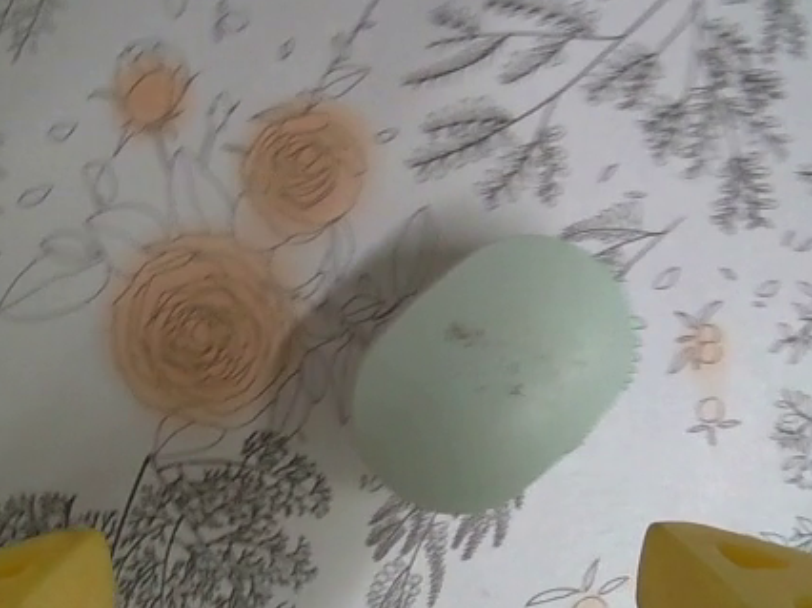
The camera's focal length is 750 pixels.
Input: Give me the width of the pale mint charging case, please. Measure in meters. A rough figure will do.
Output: 0.04
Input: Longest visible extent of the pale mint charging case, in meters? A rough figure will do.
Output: 0.06
